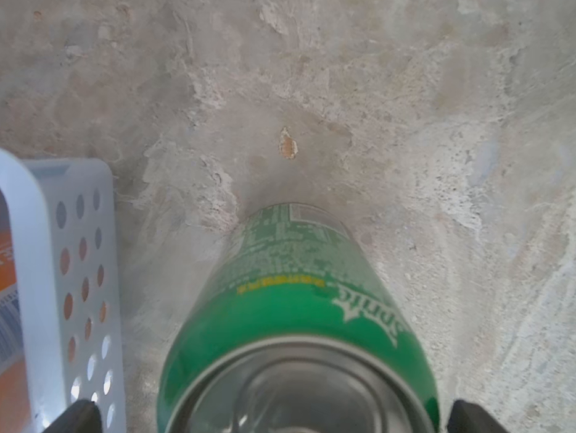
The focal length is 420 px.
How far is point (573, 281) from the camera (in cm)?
18.9
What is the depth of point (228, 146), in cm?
18.7
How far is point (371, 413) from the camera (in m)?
0.081
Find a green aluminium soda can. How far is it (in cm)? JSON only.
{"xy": [295, 304], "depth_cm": 8.6}
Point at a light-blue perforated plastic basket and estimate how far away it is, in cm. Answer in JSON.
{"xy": [77, 279], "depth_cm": 13.7}
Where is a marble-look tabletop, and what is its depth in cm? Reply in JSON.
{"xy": [339, 15], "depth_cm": 17.9}
